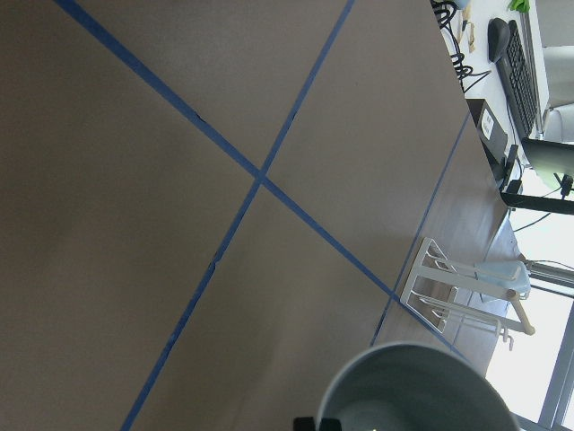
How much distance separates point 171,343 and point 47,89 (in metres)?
0.246

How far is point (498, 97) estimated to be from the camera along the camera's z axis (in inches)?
47.50

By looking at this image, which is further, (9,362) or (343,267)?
(343,267)

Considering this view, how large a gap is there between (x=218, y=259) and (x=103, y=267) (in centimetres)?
11.7

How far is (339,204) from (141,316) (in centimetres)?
29.5

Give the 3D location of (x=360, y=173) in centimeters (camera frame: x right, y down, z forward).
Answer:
(10.3, -6.2, 58.6)

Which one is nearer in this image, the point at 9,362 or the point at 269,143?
the point at 9,362

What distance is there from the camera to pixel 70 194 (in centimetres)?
31.1

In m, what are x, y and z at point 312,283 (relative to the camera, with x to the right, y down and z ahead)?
(0.033, 0.086, 0.552)

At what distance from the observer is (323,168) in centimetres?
52.2

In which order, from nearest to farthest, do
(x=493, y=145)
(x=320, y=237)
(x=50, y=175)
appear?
(x=50, y=175)
(x=320, y=237)
(x=493, y=145)

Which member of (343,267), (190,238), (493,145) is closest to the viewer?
(190,238)

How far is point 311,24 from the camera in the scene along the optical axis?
461mm

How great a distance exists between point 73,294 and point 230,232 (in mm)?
159

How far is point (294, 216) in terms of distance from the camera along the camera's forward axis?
0.500 metres

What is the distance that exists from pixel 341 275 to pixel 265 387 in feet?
0.604

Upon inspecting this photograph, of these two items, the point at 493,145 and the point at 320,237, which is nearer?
the point at 320,237

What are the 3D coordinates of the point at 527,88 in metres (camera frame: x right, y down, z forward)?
(0.776, -0.418, 1.344)

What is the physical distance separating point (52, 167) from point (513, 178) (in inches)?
57.92

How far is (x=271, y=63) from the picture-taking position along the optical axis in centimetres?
42.9

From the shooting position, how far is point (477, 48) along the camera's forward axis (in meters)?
1.038

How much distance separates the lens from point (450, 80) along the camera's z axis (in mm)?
734

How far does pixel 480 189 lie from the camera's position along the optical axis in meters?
0.949
